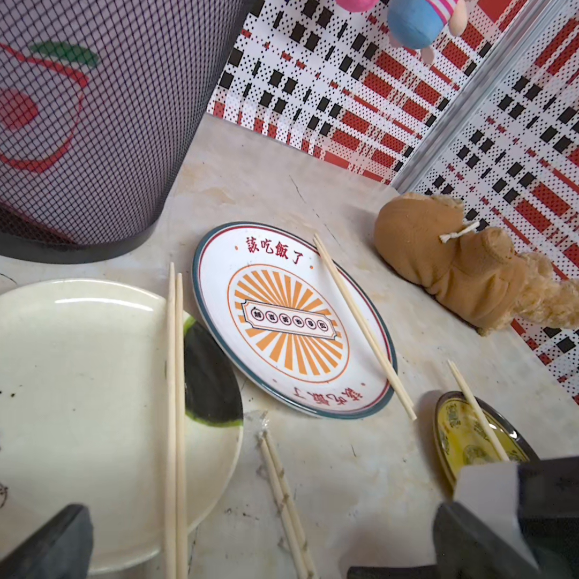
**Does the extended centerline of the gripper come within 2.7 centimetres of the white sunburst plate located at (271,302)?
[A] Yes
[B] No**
[B] No

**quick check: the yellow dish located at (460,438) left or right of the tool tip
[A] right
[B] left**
[A] right

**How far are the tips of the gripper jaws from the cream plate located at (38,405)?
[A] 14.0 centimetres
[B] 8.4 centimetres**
[A] 14.0 centimetres

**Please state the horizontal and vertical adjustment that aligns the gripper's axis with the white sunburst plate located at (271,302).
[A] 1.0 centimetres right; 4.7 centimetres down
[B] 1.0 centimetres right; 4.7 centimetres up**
[A] 1.0 centimetres right; 4.7 centimetres down

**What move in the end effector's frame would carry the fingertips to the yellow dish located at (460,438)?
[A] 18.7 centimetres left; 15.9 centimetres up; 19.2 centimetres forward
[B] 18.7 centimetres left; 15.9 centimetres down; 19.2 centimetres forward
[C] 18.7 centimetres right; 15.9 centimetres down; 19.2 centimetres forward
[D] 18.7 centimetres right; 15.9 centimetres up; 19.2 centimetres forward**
[C] 18.7 centimetres right; 15.9 centimetres down; 19.2 centimetres forward

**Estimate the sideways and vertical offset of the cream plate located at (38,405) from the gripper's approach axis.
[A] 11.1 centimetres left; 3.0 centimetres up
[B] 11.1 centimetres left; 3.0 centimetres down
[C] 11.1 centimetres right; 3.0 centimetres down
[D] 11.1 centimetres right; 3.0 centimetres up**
[B] 11.1 centimetres left; 3.0 centimetres down

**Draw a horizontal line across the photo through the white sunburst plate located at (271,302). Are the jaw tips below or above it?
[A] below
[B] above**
[A] below

